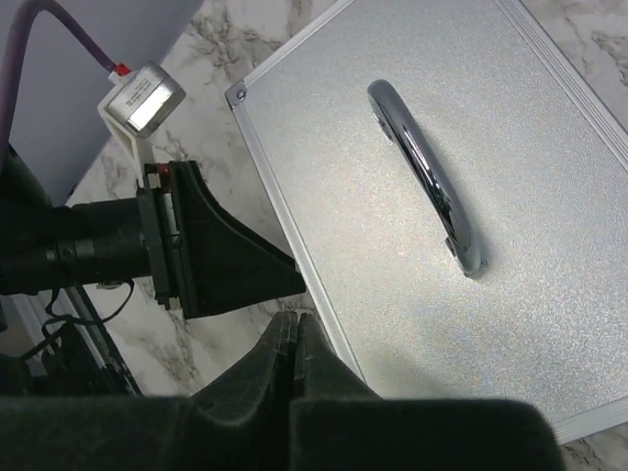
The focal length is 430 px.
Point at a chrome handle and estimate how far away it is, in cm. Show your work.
Location: (391, 110)
Opposite edges: (374, 81), (479, 269)
Size in the image = sqrt((479 - 374)**2 + (269 - 81)**2) = 215 px
Real size ~ 9.0 cm
Distance = focal length * real size / size in the image = 430 * 9.0 / 215 = 18.0 cm
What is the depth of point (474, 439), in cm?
3.1
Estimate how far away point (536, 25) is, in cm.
19.2
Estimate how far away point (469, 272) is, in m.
0.185
